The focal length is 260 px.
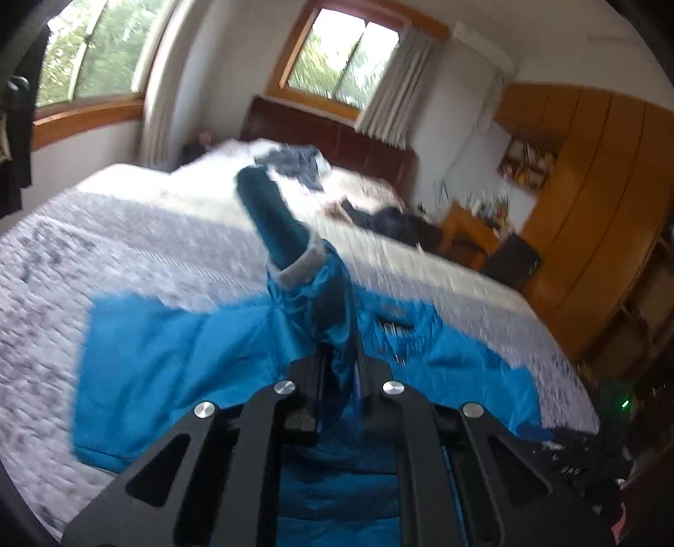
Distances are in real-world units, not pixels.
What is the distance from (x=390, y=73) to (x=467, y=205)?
5.861 feet

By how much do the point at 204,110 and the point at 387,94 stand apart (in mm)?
1942

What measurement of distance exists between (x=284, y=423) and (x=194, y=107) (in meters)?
2.825

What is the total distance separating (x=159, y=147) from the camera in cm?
145.5

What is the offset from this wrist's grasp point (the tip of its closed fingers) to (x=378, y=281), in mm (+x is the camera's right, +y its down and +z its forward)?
(77, -28, 374)

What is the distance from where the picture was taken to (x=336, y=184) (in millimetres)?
2225

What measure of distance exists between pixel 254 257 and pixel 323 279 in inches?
13.92

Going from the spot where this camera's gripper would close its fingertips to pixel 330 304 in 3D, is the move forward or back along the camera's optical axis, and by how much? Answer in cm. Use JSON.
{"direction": "back", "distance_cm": 3.2}

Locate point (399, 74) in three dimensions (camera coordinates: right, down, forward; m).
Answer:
(0.640, -2.136, 2.055)

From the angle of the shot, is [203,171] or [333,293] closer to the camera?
[333,293]

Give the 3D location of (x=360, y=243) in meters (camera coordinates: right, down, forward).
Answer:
(0.052, -0.084, 0.624)

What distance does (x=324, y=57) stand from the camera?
2044 mm

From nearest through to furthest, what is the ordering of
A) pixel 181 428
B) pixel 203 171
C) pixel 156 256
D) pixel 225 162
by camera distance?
pixel 181 428 → pixel 156 256 → pixel 203 171 → pixel 225 162

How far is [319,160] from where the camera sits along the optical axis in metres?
2.329

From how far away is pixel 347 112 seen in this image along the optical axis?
7.721 feet

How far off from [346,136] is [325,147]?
0.820 ft

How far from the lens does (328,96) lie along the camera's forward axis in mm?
2300

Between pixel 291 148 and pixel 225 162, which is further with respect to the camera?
pixel 291 148

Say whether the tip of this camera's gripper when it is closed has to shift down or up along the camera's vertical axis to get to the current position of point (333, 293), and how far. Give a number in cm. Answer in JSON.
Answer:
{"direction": "up", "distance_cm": 2.9}

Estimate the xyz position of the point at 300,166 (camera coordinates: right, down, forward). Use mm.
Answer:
(-333, -964, 2094)

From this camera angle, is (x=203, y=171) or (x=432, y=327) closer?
(x=432, y=327)

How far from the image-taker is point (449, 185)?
2787 mm

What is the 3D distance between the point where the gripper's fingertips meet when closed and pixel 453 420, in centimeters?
7.5

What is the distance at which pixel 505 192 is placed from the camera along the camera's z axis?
273.3 centimetres

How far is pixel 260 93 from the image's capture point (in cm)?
213.2

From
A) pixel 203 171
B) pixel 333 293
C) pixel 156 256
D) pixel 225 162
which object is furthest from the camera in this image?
pixel 225 162

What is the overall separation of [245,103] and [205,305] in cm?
277.2
